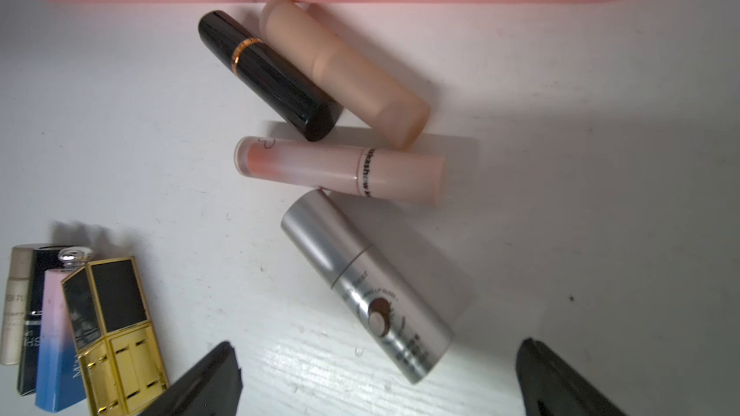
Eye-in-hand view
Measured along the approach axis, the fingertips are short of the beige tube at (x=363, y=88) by 57 mm.
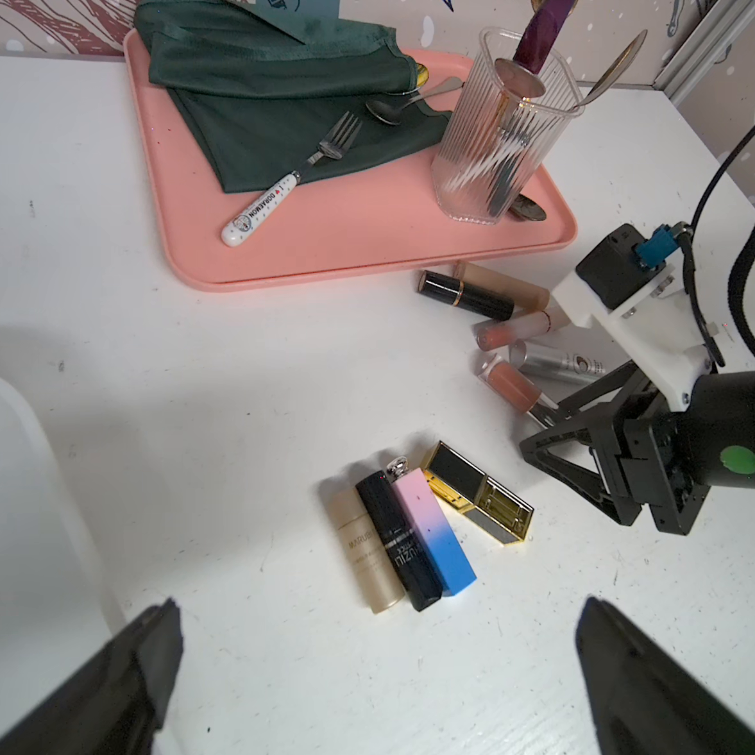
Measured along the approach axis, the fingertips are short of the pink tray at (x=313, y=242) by 290 mm.
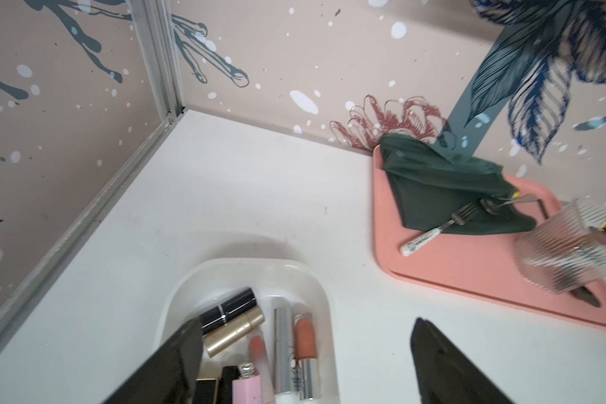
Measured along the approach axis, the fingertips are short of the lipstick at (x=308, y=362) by 99 mm.
